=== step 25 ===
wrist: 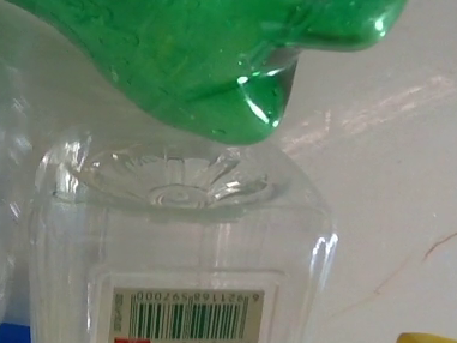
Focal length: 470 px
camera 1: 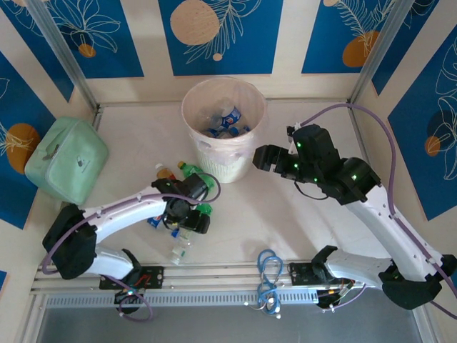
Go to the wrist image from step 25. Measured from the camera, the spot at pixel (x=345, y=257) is 6.1 in away.
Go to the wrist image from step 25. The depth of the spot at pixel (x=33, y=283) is 5.1 in.
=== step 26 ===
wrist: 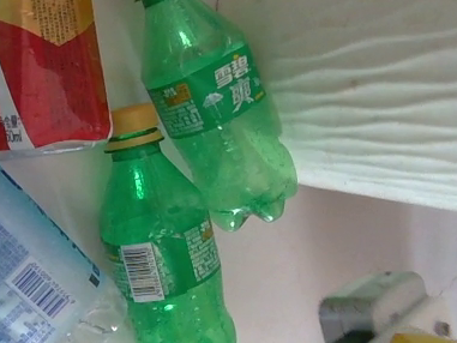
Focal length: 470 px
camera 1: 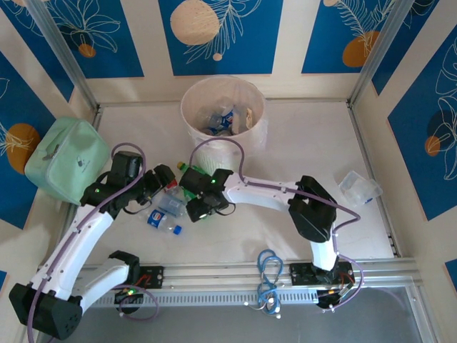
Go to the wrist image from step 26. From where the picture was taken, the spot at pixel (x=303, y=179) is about 12.4 in away.
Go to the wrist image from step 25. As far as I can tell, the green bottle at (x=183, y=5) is 2.8 in from the camera.
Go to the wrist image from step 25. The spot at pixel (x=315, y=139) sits 5.4 in from the camera.
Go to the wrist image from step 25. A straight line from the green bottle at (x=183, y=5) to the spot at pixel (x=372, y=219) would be 4.0 in long.
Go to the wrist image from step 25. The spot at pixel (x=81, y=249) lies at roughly 3.1 in from the camera.
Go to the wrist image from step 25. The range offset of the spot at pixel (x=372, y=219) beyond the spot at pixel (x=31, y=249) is 1.0 in.
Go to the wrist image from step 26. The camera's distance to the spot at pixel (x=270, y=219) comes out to 11.0 in.
